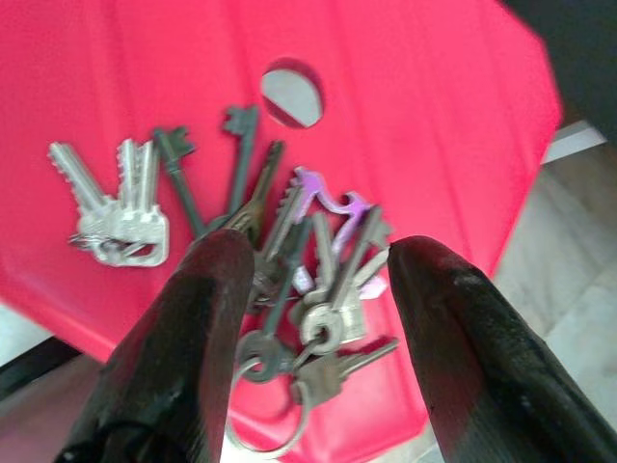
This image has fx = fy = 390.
| more distant of the surface at [361, 116] / the surface at [183, 179] | The surface at [361, 116]. |
| line length the surface at [188, 270] to the purple key @ [322, 201] | 4 inches. |
| dist the surface at [487, 41] to the surface at [351, 259] | 6 inches. |
| closer one (the surface at [487, 41], the purple key @ [322, 201]) | The purple key @ [322, 201]. |
| proximity winner the surface at [188, 270] vs the surface at [351, 259] | The surface at [188, 270]. |
| sensor-to-surface at [202, 136] distance | 6 inches. |
